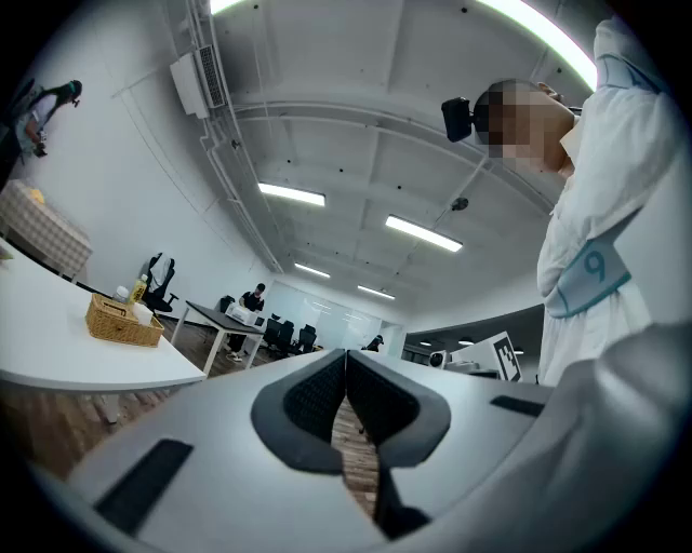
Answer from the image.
Find the distance between the surface at column 260, row 140 and the surface at column 364, row 340. (in metres)
6.03 meters.
Tell me if the surface at column 251, row 323 is nearer to the camera than 5.6 meters.
Yes.
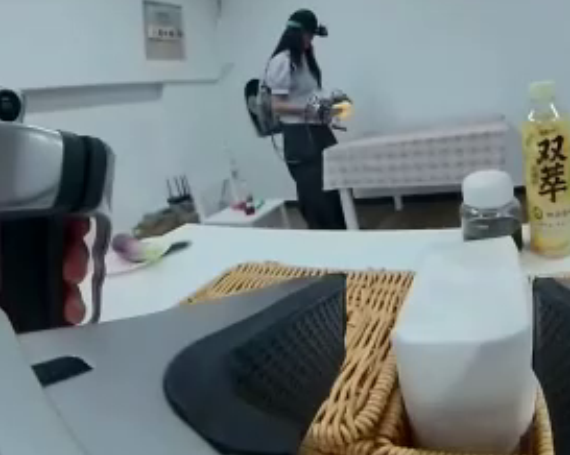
Find the distance between the surface at column 199, row 180 and the surface at column 475, row 38. (in metres)
2.84 meters.
Tell me if the surface at column 408, row 24 is nearer to the camera than 5 meters.
Yes.
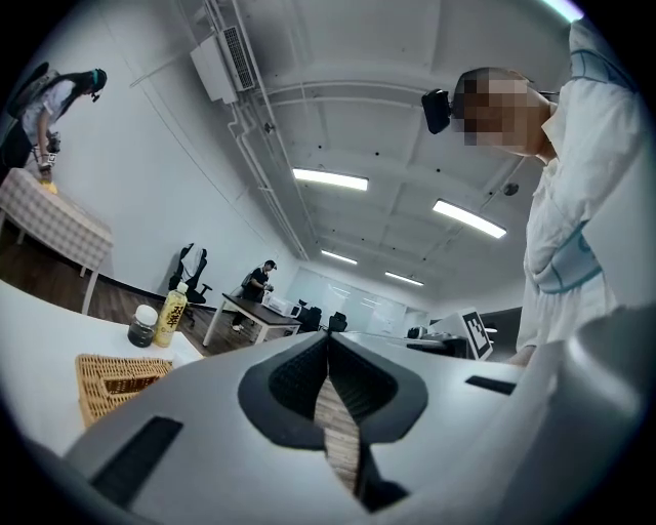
Find the distance between the surface at column 384, row 253 and the surface at column 247, row 212. (in metres)
4.26 meters.
Tell me if the surface at column 375, row 149 is nearer to the camera than 4 meters.
Yes.
